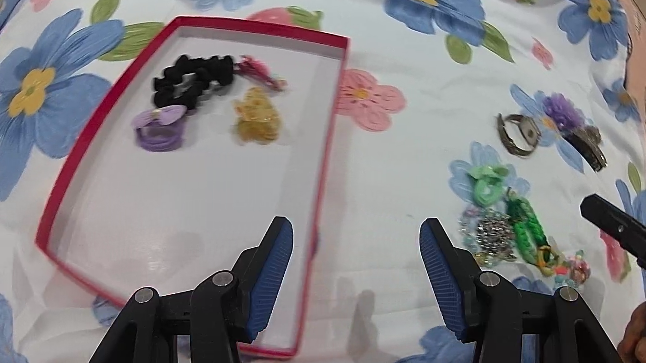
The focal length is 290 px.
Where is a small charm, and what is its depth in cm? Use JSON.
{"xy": [260, 121], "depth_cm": 20.8}
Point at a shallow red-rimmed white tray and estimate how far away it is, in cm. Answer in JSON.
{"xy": [129, 217], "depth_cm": 15.7}
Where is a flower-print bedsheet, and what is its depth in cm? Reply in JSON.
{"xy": [475, 5], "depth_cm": 46.2}
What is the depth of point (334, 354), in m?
0.144
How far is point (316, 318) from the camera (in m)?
0.156
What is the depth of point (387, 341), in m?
0.155
